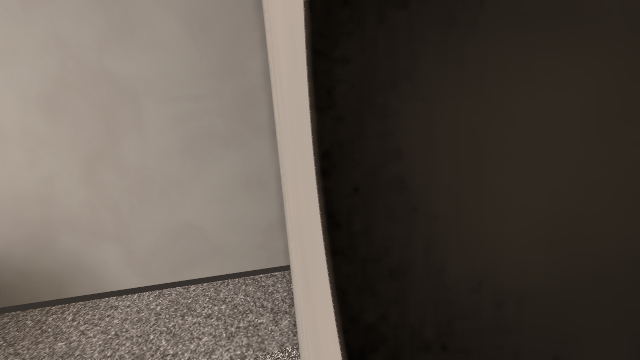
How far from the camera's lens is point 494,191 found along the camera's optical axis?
8.3 cm

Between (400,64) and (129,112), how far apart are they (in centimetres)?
140.6

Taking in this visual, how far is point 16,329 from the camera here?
53.21 inches

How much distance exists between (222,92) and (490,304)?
52.29 inches

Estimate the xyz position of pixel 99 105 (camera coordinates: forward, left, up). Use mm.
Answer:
(1186, 934, 316)

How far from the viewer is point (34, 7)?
1.03 meters

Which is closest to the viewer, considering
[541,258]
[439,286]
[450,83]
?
[541,258]

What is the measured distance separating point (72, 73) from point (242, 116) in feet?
2.20

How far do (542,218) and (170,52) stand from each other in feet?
4.54

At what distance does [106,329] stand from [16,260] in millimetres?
587

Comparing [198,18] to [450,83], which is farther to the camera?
[198,18]

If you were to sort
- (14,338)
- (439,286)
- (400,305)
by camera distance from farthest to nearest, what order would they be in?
(14,338) > (400,305) > (439,286)

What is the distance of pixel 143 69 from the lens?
116.1 centimetres

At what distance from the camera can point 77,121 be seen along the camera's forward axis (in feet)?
3.92

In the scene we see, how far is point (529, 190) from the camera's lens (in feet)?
0.23

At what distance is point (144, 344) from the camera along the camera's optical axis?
4.110ft

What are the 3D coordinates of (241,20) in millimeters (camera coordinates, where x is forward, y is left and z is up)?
(1151, 323, 656)

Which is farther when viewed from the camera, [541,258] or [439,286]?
[439,286]

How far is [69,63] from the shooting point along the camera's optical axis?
3.643 ft

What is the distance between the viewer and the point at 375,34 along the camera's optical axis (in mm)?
161

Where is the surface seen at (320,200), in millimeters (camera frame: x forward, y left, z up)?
(470, -1, -34)

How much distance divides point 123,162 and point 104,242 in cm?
46.8

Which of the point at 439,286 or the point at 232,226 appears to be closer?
the point at 439,286
